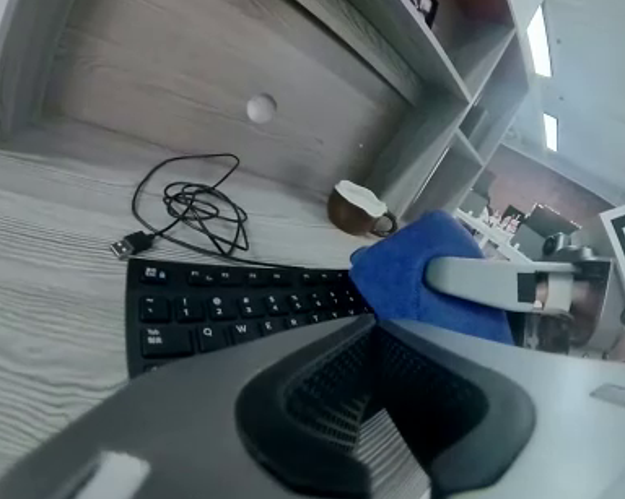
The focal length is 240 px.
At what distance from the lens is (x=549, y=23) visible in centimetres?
101.9

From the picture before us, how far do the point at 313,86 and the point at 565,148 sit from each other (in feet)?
17.397

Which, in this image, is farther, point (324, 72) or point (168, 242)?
point (324, 72)

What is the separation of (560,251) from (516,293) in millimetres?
73

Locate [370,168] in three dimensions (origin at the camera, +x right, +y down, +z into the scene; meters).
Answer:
(0.135, -0.195, 0.554)

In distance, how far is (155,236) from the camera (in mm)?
199

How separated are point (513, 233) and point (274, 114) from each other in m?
2.806

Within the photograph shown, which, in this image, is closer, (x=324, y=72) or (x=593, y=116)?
(x=324, y=72)

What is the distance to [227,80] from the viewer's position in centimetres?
31.3

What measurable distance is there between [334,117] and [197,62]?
0.841ft

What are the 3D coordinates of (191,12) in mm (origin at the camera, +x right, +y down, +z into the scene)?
(-181, -291, 226)

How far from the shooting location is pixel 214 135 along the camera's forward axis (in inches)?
14.33

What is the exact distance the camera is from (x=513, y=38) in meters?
0.291

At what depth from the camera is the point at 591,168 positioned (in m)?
2.493

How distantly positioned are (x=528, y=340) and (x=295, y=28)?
0.482 m

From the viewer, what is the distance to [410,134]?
472mm

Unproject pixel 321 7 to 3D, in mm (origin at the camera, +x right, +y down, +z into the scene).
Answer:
(-8, -352, 260)

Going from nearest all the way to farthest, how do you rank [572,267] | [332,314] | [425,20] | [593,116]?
[572,267]
[332,314]
[425,20]
[593,116]

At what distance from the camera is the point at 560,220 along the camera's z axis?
1.590 m

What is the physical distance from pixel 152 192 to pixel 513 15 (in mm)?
680

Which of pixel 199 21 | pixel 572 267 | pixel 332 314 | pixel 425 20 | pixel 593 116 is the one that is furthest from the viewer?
pixel 593 116

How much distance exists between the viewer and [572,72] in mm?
1312
